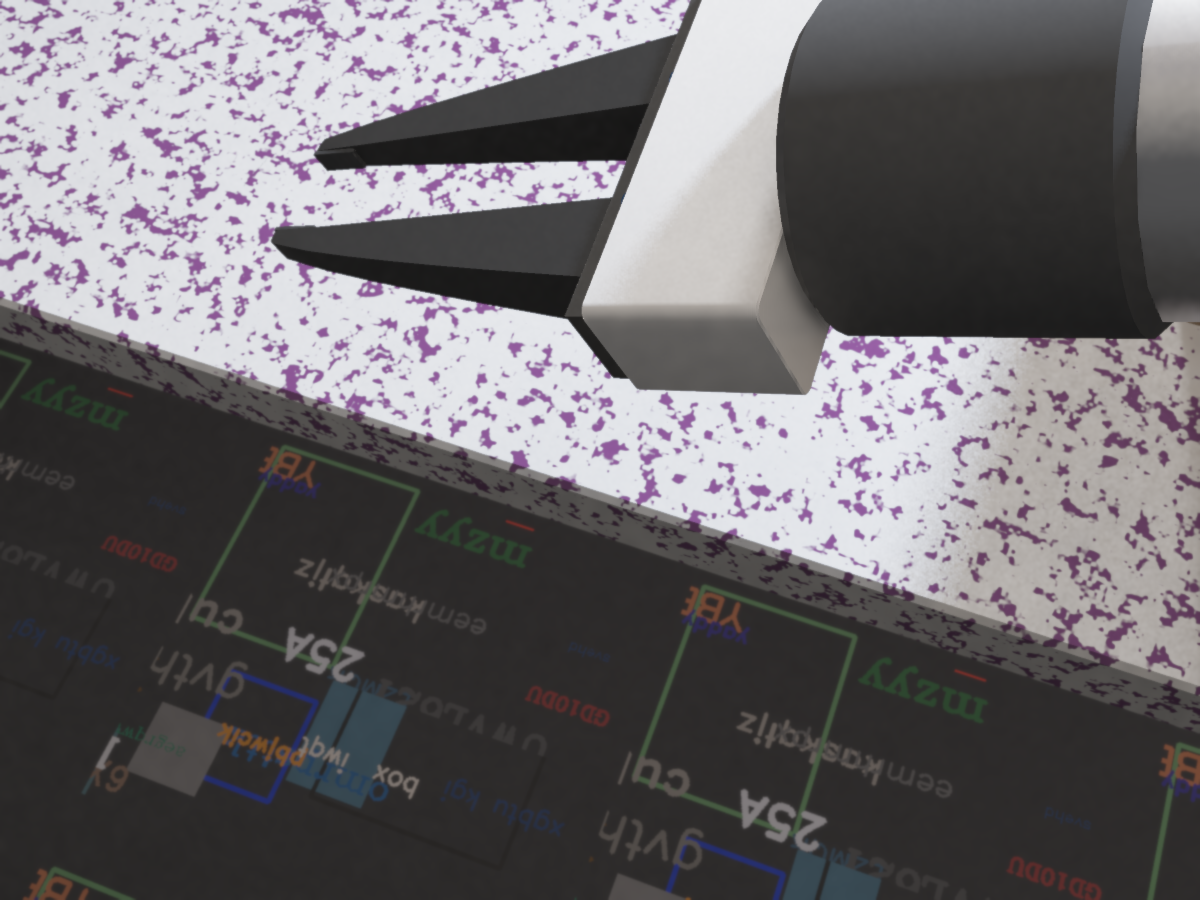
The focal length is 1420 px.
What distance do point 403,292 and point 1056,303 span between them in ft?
0.89

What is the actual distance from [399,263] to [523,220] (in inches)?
1.36

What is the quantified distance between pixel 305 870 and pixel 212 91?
2.095ft

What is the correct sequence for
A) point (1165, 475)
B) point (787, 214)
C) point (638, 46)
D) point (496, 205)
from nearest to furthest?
point (787, 214)
point (638, 46)
point (1165, 475)
point (496, 205)

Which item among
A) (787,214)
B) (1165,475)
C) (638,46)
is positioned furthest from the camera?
(1165,475)

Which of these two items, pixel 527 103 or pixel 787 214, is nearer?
pixel 787 214

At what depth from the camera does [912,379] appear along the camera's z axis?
458 millimetres

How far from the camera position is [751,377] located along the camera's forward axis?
0.28m

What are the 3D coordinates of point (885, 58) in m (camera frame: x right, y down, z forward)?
(0.051, -0.069, 0.252)

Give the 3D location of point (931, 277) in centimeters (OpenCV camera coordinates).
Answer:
(6.0, -3.1, 25.7)

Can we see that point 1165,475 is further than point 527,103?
Yes

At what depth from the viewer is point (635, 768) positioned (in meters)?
1.02

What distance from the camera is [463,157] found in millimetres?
356

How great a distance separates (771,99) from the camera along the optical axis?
28.9cm

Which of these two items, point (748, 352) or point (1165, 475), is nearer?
point (748, 352)

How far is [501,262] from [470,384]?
0.15 metres

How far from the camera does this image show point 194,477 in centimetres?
114.7

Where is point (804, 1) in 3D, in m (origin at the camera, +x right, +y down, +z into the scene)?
(0.043, -0.095, 0.301)

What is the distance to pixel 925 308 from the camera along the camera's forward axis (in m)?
0.27

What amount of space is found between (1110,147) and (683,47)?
11.1cm

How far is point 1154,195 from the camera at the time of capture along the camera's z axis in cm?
23.1

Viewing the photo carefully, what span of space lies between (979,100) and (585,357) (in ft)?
0.77

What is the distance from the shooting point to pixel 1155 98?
229 millimetres
